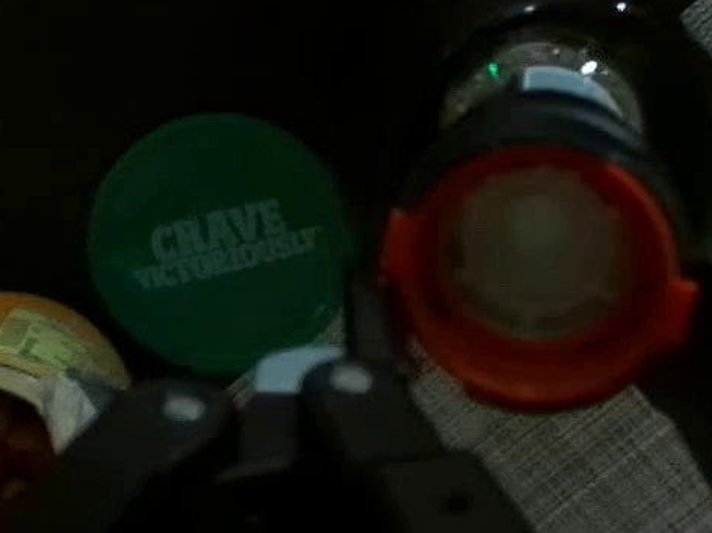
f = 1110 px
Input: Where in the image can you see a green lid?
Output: (219, 245)
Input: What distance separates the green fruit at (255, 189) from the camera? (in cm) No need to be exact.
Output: The camera can't see the green fruit from here.
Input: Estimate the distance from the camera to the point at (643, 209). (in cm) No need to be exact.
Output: Estimated at 16 cm.
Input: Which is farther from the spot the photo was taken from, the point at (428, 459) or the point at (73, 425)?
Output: the point at (73, 425)
